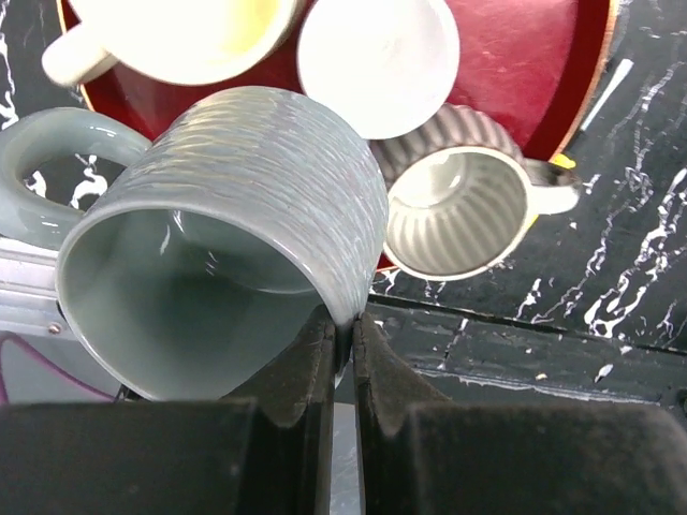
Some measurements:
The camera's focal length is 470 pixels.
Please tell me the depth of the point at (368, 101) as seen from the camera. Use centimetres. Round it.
About 22 centimetres

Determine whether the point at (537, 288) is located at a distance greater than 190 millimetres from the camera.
Yep

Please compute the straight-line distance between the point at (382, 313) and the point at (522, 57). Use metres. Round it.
About 0.22 metres

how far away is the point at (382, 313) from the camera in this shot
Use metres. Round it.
About 0.40 metres

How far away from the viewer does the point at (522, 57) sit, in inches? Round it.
About 11 inches

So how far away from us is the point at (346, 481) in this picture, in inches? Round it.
About 20 inches

